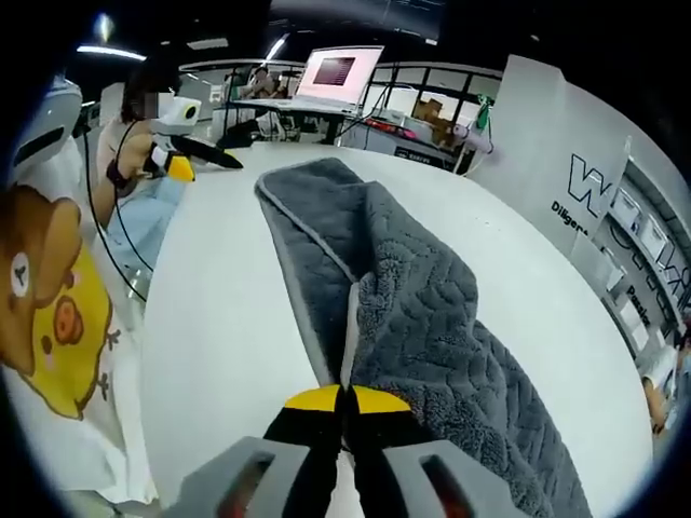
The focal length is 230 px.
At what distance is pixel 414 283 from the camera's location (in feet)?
0.55

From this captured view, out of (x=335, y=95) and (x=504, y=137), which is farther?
(x=504, y=137)

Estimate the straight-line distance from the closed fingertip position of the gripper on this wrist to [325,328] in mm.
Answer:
42

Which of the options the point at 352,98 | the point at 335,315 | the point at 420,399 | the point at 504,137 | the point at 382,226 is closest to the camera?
the point at 420,399

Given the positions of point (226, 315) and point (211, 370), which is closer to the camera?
point (211, 370)

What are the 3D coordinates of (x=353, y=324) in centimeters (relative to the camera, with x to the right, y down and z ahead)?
(0.4, 3.1, 15.1)

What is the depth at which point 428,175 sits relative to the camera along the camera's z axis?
674 mm

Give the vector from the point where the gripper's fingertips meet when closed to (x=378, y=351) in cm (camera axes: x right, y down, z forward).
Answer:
(0.8, -1.0, 0.7)

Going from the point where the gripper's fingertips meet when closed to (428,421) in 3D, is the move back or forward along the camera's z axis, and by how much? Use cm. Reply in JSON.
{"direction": "back", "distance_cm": 3.0}

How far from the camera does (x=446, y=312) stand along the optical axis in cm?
15.1

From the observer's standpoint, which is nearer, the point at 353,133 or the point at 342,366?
the point at 342,366

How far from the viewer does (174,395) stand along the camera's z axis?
93mm

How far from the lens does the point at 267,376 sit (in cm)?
12.5

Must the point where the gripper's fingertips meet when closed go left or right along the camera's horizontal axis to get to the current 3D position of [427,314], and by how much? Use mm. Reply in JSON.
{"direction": "right", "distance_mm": 45}

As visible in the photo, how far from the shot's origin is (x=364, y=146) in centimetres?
220.0

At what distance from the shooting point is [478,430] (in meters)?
0.09

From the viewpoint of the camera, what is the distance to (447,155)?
6.956 feet

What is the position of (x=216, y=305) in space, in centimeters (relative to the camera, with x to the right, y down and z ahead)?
(-9.7, 2.1, 14.9)

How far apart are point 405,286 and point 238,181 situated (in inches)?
12.10

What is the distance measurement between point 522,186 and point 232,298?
2.83m

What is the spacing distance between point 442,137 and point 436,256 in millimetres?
2832

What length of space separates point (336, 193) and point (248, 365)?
228 mm

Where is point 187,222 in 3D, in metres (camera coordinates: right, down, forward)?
(-0.184, -0.064, 0.210)

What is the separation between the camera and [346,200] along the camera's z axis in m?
0.27

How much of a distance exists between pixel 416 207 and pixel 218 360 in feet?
1.27

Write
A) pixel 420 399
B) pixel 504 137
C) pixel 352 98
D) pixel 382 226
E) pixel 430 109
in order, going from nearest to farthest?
pixel 420 399 → pixel 382 226 → pixel 352 98 → pixel 504 137 → pixel 430 109

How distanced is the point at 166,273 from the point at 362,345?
174 millimetres
